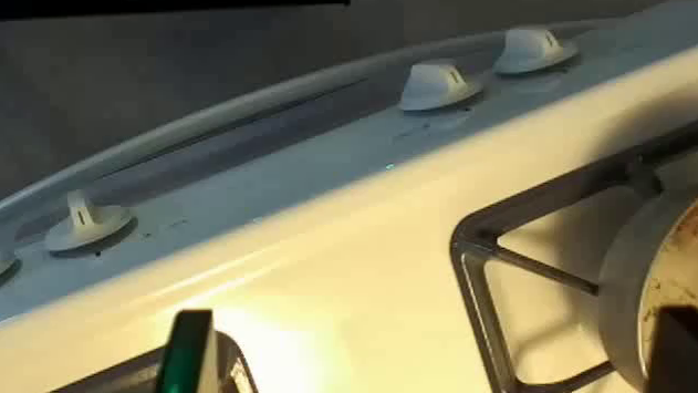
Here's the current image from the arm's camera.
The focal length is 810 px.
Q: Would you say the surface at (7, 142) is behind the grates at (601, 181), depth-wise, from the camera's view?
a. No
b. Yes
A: b. Yes
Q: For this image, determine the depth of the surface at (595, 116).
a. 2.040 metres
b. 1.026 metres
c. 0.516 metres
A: c. 0.516 metres
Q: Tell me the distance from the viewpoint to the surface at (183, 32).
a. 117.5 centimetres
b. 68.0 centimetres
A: a. 117.5 centimetres
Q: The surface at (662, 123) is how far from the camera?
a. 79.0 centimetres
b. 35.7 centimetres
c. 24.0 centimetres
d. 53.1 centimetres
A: d. 53.1 centimetres
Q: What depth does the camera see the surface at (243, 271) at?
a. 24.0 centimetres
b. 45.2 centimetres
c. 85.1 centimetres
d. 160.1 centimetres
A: b. 45.2 centimetres
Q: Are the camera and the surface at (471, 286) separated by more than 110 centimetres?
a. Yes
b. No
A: b. No
